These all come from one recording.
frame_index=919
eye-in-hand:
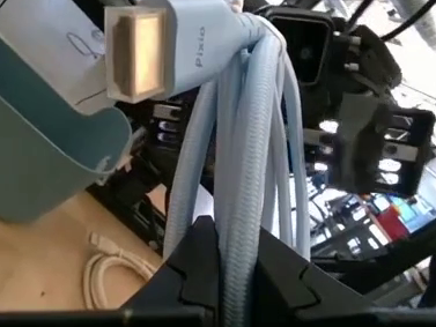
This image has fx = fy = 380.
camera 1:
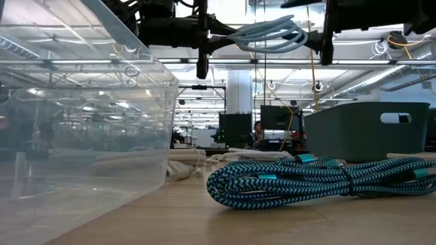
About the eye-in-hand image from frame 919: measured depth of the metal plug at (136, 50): 8.1 cm.
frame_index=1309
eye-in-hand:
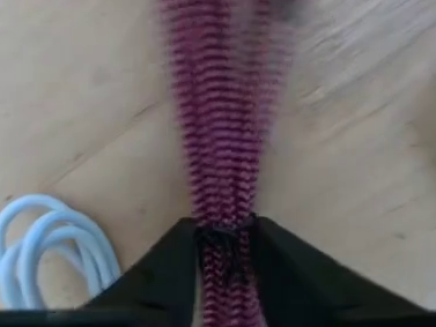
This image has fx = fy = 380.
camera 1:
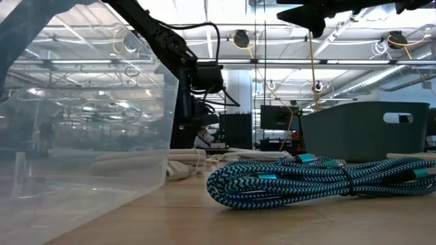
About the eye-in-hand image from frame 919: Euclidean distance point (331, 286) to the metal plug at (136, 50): 6.1 cm.
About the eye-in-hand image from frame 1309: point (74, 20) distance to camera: 9.0 cm.
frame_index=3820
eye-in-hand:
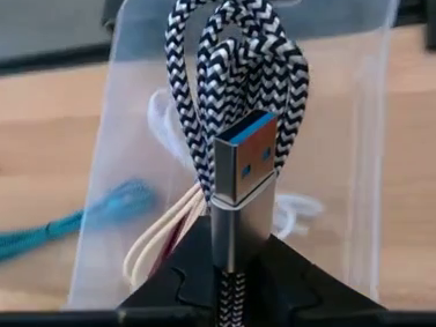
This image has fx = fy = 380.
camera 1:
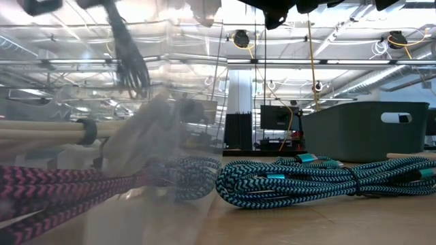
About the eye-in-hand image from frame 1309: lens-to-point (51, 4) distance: 8.9 cm.
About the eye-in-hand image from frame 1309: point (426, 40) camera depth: 9.7 cm.
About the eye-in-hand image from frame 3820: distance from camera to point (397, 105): 23.2 cm.
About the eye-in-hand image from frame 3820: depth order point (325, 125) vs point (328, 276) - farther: Point (325, 125).
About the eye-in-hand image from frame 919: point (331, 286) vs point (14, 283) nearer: Point (331, 286).
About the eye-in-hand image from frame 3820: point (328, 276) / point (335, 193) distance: 16.6 cm.
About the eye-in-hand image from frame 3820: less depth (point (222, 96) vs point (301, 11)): Point (222, 96).
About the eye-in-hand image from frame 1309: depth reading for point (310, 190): 9.9 cm.
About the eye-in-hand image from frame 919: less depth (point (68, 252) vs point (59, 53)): Point (68, 252).
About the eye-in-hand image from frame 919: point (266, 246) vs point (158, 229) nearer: Point (266, 246).
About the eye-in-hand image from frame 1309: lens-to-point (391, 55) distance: 9.7 cm.
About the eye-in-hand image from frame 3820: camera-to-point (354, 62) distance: 24.4 cm.
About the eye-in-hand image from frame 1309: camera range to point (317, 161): 9.9 cm.
